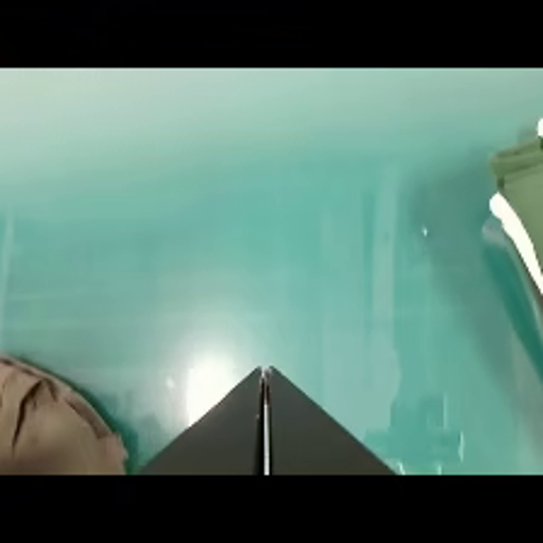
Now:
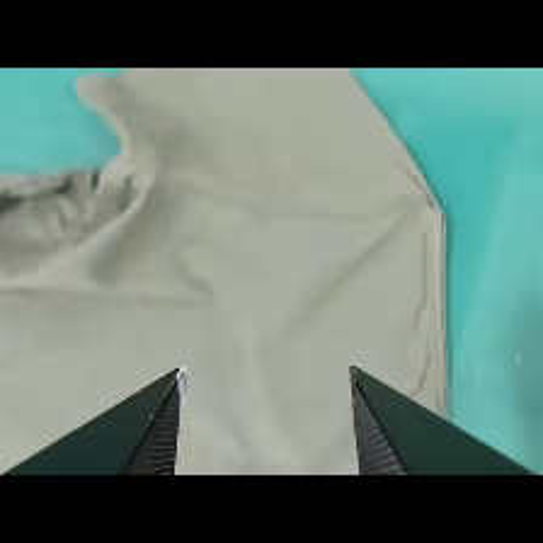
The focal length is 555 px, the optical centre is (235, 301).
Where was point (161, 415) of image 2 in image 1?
on the gripper
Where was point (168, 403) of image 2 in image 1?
on the gripper
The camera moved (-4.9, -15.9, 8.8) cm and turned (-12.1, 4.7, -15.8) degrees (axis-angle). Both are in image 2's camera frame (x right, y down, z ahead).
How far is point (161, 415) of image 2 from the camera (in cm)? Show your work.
Same point in image 1: it moves with the camera, so can't triangulate
Depth ~ 13.8 cm
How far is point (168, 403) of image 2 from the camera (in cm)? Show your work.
Same point in image 1: it moves with the camera, so can't triangulate
Depth ~ 14.5 cm
